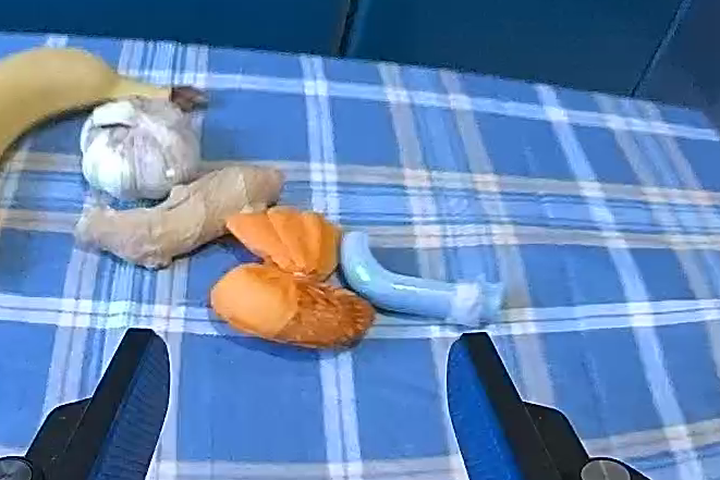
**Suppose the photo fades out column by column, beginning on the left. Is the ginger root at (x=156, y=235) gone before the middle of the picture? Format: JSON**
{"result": "yes"}

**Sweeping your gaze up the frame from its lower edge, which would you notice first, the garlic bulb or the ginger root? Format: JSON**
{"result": "the ginger root"}

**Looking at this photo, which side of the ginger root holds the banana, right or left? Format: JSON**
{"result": "left"}

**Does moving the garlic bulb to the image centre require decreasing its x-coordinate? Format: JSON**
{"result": "no"}

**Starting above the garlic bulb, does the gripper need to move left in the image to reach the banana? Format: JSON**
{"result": "yes"}

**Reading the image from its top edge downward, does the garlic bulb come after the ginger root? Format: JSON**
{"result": "no"}

